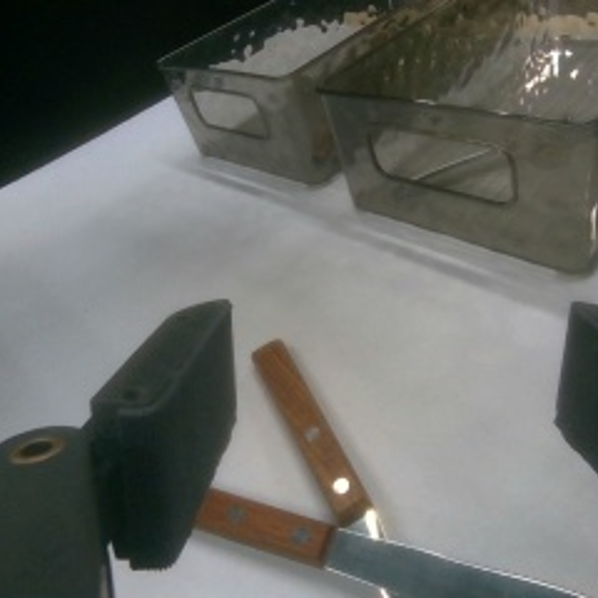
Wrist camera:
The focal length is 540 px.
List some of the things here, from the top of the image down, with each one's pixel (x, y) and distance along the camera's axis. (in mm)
1. gray transparent plastic bin: [245, 90], 341 mm
2. wooden handle knife: [347, 499], 182 mm
3. wooden handle knife: [230, 517], 187 mm

